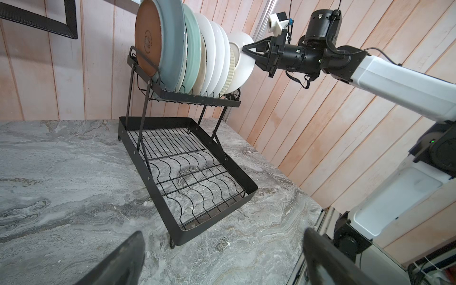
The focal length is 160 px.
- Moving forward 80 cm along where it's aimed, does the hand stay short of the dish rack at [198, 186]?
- no
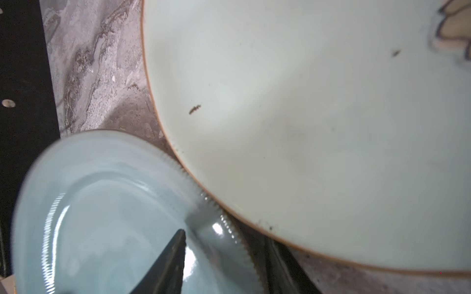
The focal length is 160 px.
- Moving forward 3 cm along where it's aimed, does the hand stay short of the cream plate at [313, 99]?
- no
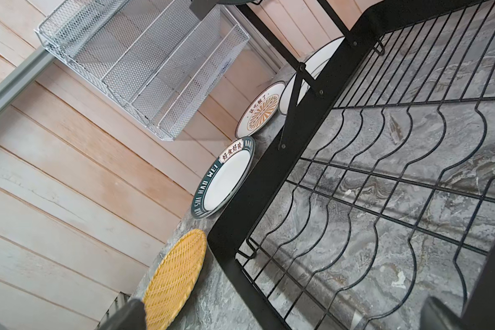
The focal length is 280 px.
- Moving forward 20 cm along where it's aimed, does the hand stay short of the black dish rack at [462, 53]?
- yes
